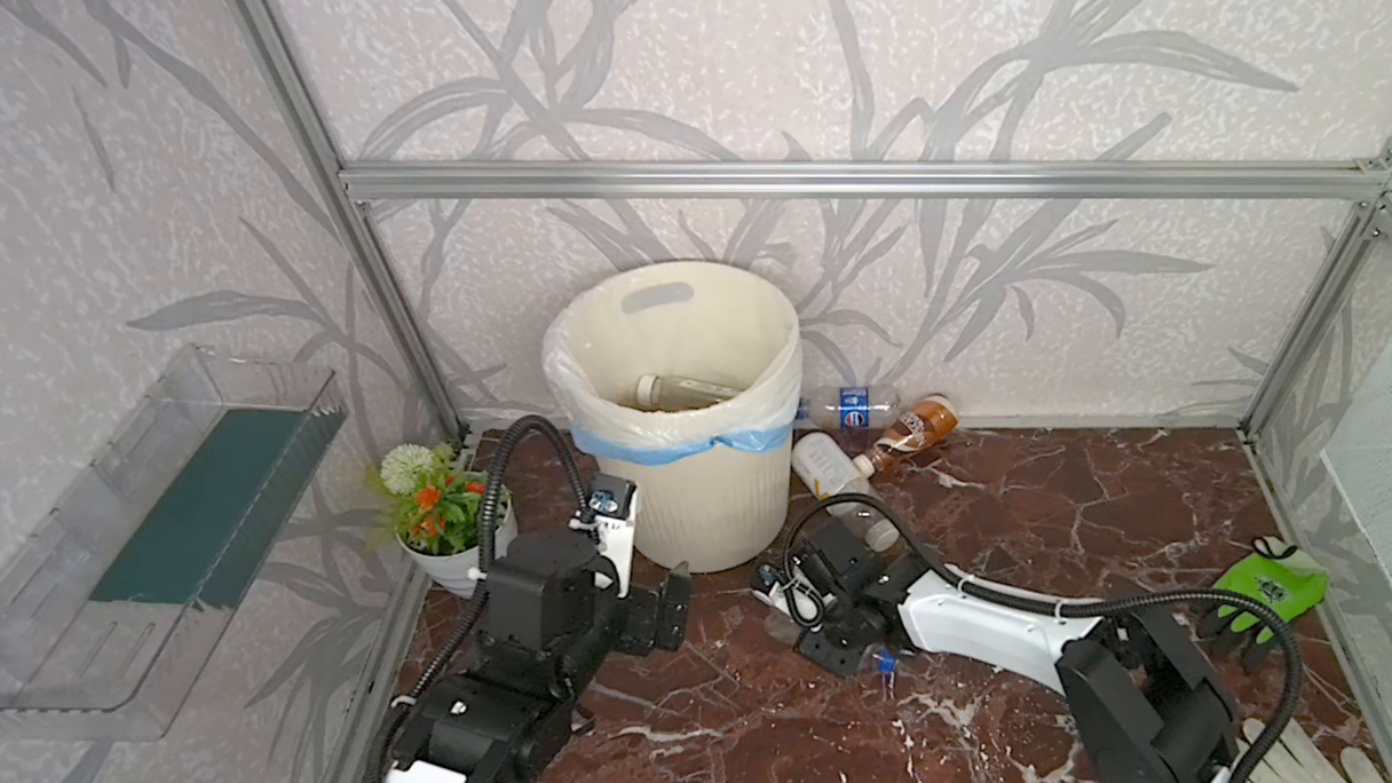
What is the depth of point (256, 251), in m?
0.86
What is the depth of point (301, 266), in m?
0.94
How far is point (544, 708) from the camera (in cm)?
53.6
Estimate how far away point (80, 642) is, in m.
0.63
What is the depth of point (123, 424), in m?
0.69
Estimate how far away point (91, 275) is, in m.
0.67
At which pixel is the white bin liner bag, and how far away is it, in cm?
(646, 363), 107.5 cm
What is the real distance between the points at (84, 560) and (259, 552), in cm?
11.9
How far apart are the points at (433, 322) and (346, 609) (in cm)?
39.6
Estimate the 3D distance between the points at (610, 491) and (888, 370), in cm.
66.8
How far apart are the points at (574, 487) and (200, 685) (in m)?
0.30
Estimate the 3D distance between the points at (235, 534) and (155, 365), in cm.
20.7
